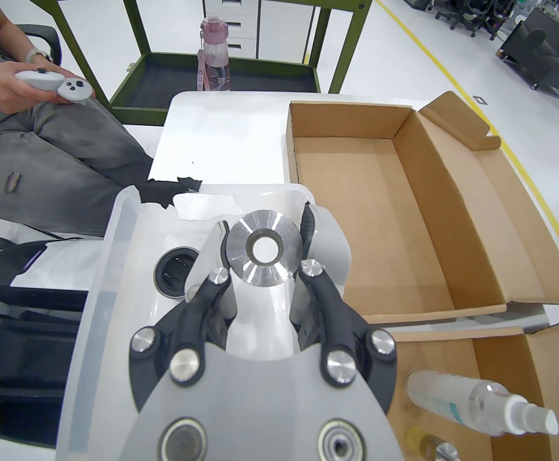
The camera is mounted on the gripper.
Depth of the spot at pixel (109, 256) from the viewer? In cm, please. Depth: 18.2 cm.
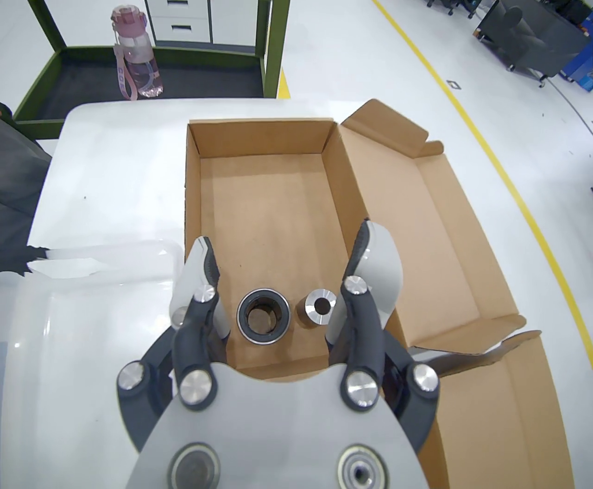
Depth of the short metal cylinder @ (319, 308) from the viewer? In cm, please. Depth: 24.4 cm.
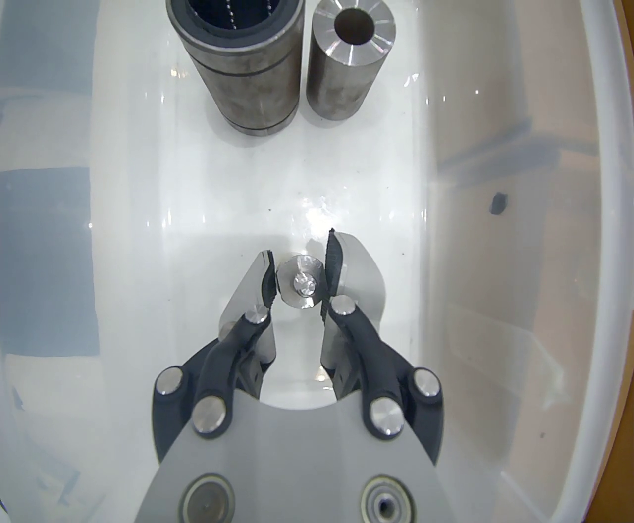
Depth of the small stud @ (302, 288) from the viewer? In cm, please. Depth: 11.5 cm.
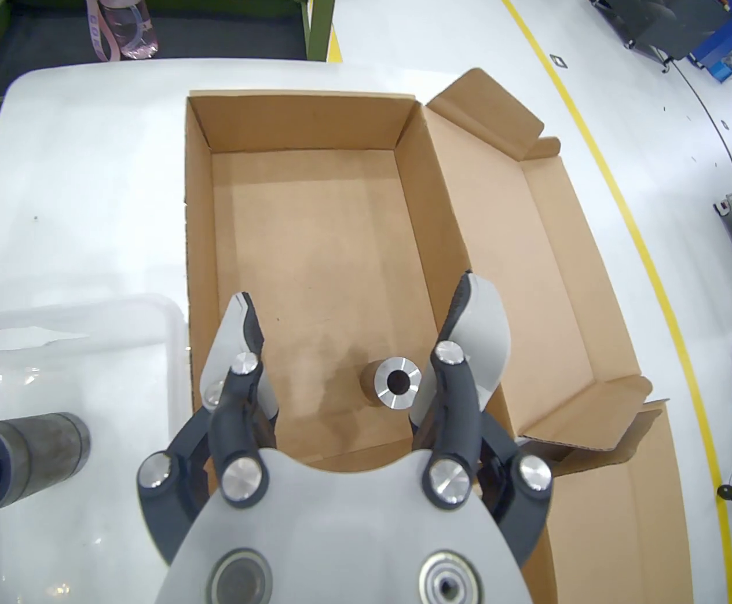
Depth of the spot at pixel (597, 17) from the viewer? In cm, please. Depth: 200.2 cm.
